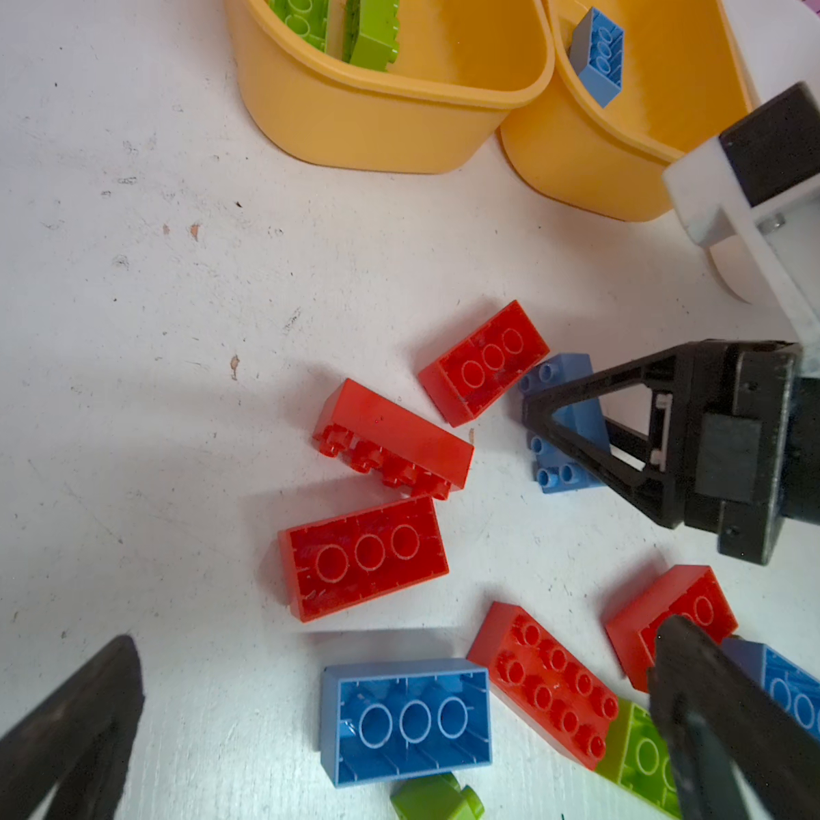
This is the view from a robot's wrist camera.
To move the glossy red rectangular plastic brick @ x=568, y=704 onto the spot of the blue brick @ x=404, y=715 by the shortest path, which way does it go in the image, right or left?
a. left
b. right
=> a. left
With zero at the image's left edge, would a horizontal ruler reading at the glossy red rectangular plastic brick @ x=568, y=704 exceed one at the green brick @ x=431, y=793?
a. yes
b. no
=> a. yes
